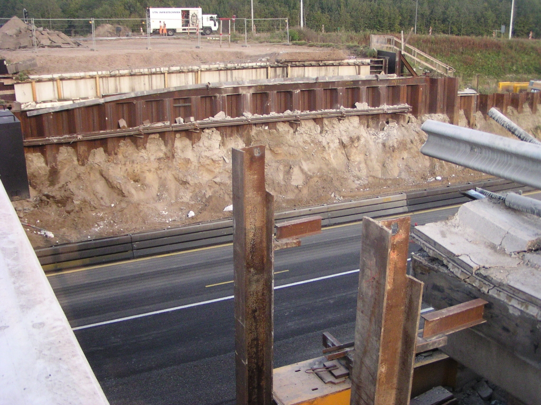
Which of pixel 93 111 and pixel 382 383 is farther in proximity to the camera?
pixel 93 111

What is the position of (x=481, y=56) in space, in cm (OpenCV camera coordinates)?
(1848, -1283, 4472)

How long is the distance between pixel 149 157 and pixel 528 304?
41.1 ft

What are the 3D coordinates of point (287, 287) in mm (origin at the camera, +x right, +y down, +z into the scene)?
(365, 1800, 10844)

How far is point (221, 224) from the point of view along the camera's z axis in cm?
1339

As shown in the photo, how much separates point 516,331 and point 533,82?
937 inches

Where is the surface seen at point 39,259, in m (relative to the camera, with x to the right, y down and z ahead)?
(-5.20, 1.29, 11.52)

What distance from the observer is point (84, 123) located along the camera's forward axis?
47.0ft

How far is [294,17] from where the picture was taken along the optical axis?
49688mm

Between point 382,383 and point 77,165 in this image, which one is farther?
point 77,165

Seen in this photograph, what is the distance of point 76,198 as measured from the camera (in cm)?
1392

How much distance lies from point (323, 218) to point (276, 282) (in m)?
4.01

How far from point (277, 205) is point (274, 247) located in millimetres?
11434

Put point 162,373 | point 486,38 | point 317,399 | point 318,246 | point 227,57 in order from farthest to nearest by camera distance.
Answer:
point 486,38 → point 227,57 → point 318,246 → point 162,373 → point 317,399

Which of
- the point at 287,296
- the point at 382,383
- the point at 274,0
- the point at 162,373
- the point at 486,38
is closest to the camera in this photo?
the point at 382,383

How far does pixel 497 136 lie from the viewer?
4.22 meters

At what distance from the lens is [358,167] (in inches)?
709

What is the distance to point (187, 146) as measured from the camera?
15656 millimetres

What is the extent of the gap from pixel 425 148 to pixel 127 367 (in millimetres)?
5861

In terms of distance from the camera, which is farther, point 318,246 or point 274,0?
point 274,0

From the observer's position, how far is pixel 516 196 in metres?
5.08

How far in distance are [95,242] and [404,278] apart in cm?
1003

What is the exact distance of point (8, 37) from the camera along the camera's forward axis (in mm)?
23547
